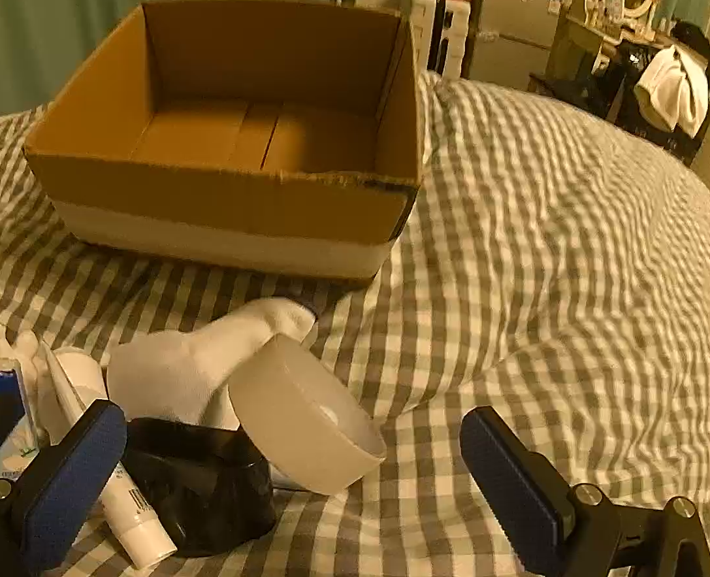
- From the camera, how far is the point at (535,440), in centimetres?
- ~18.5 centimetres.
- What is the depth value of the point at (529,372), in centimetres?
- ~23.1 centimetres.
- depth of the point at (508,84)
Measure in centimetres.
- ~156.0 centimetres.
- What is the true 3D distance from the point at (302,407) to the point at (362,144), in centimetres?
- ~23.4 centimetres.
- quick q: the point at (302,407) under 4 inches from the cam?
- No.
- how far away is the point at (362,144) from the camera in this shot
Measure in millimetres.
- ~311 millimetres.
